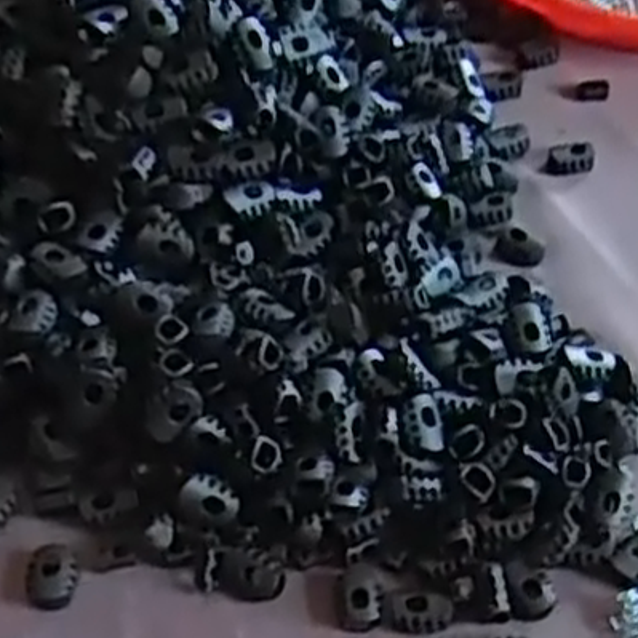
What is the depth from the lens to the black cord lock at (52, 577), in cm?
39.8
